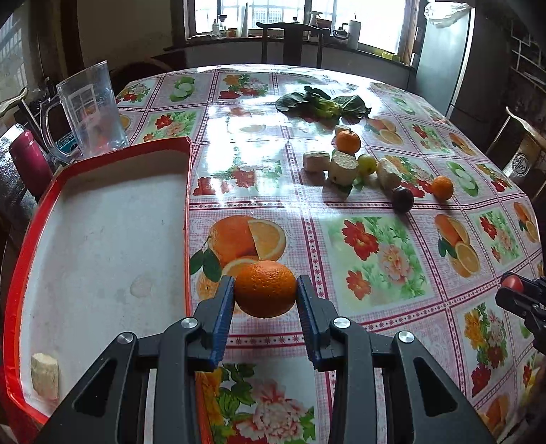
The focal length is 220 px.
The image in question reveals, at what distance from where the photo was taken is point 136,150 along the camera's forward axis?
222 mm

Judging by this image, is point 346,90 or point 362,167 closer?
point 362,167

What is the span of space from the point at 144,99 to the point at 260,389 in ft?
1.576

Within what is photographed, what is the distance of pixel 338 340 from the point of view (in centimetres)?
7.2

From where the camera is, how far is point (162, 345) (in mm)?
59

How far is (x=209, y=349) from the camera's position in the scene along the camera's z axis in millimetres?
67

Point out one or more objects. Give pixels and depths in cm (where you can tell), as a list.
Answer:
- clear plastic jug (94, 109)
- dark red flask (30, 162)
- red-rimmed white tray (98, 233): 16.9 cm
- fridge (443, 55)
- small green fruit (367, 164): 23.9 cm
- dark plum-like fruit (403, 198): 20.6 cm

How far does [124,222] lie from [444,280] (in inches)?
12.73

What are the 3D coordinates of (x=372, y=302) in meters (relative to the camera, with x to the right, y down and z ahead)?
(0.078, 0.062, 0.150)

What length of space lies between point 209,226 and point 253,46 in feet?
4.836

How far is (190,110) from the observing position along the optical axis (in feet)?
1.085

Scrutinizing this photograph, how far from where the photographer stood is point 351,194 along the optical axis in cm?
22.7

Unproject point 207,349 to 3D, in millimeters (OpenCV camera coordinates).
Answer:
(-23, 46, 67)

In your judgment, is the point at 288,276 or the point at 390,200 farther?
the point at 390,200

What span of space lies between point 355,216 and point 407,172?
14.5cm

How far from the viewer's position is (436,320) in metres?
0.137

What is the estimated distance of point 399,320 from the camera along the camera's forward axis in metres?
0.140

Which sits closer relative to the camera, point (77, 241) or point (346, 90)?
point (77, 241)
